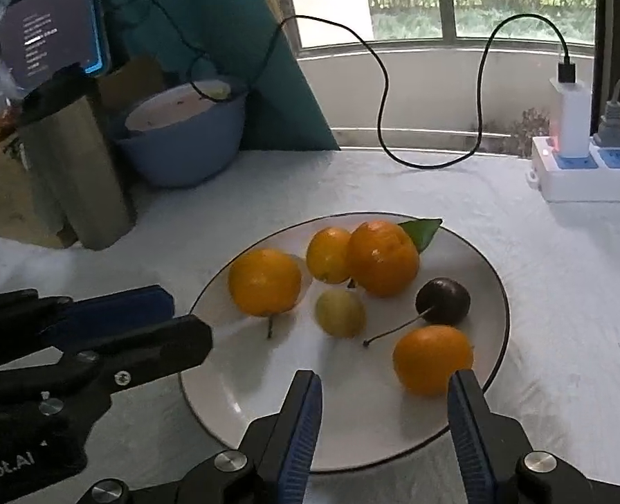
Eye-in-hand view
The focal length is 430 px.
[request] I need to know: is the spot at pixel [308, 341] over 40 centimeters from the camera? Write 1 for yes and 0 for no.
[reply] 0
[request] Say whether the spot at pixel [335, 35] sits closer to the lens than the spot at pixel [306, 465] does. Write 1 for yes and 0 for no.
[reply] 0
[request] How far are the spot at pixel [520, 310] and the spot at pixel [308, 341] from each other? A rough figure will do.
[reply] 12 centimeters.
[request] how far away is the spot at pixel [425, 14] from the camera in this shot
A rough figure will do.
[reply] 163 centimeters.
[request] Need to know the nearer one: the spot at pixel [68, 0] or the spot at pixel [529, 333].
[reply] The spot at pixel [529, 333].
